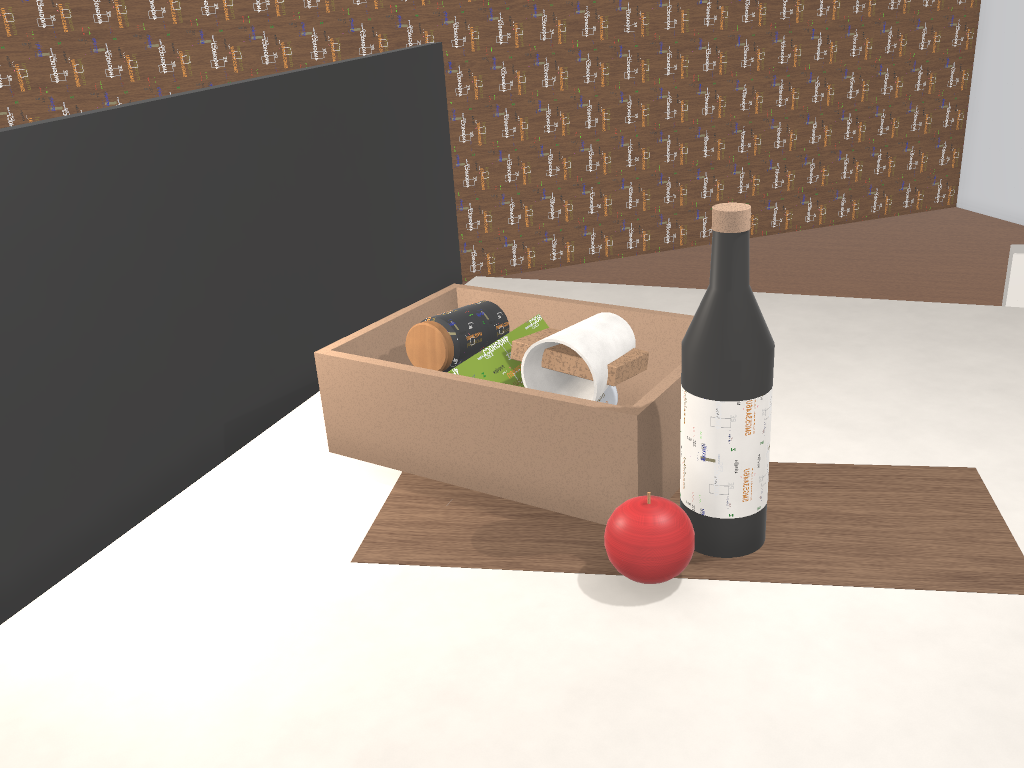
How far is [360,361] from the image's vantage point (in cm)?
100.1

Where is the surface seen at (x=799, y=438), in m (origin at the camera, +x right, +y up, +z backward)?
(0.310, -0.059, -1.043)

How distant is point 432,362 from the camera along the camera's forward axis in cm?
106.3

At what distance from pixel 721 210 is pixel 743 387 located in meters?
0.14

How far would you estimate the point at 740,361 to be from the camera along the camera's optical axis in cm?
77.0

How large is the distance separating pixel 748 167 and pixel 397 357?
11.516 ft

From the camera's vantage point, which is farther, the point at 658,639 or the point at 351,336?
the point at 351,336

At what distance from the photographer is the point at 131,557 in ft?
2.97

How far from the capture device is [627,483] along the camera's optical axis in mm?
873

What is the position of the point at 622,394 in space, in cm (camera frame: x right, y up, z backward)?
(13.1, -1.2, -114.2)

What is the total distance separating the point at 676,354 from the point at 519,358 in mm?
188

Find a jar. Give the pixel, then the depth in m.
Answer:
(455,335), 1.060 m

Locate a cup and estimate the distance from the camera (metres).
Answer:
[594, 349], 0.954 metres

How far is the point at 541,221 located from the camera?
13.445ft

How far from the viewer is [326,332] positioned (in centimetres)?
130.9

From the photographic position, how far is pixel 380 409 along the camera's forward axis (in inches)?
39.82

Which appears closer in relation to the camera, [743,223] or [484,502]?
[743,223]

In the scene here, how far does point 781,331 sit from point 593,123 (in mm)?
2857

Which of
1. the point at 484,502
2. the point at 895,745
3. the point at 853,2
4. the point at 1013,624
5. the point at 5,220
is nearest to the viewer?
the point at 895,745
